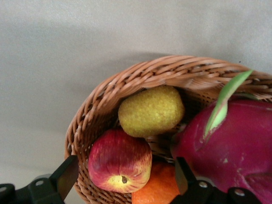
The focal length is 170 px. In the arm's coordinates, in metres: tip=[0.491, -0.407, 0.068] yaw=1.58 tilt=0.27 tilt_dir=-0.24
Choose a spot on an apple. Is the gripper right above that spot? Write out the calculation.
Apple: at (120, 160)
Going straight down, the gripper lands at: (126, 166)
Gap right in the picture: about -0.006 m
Gap up in the picture: about 0.008 m
Picture right, in the arm's axes = (cos(yaw), sin(yaw)) = (cos(1.58), sin(1.58)) = (-0.009, 1.000)
Picture up, in the arm's axes = (-sin(yaw), cos(yaw)) = (-1.000, -0.009)
Move = gap right * picture right + gap up * picture up = -0.006 * (-0.009, 1.000) + 0.008 * (-1.000, -0.009) = (-0.008, -0.006) m
New position = tip + move = (0.491, -0.407) + (-0.008, -0.006) = (0.483, -0.413) m
Distance to move = sqrt((-0.008)^2 + (-0.006)^2) = 0.010 m
Lined up (within 0.02 m)? 0.010 < 0.02, so yes
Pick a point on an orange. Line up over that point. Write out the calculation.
Orange: at (159, 190)
Going straight down, the gripper lands at: (126, 166)
Gap right in the picture: about 0.035 m
Gap up in the picture: about -0.040 m
Picture right, in the arm's axes = (cos(yaw), sin(yaw)) = (cos(1.58), sin(1.58)) = (-0.009, 1.000)
Picture up, in the arm's axes = (-sin(yaw), cos(yaw)) = (-1.000, -0.009)
Move = gap right * picture right + gap up * picture up = 0.035 * (-0.009, 1.000) + (-0.040) * (-1.000, -0.009) = (0.040, 0.035) m
New position = tip + move = (0.491, -0.407) + (0.040, 0.035) = (0.531, -0.372) m
Distance to move = sqrt(0.040^2 + 0.035^2) = 0.053 m
Lined up before moving (within 0.02 m)? 0.053 >= 0.02, so no
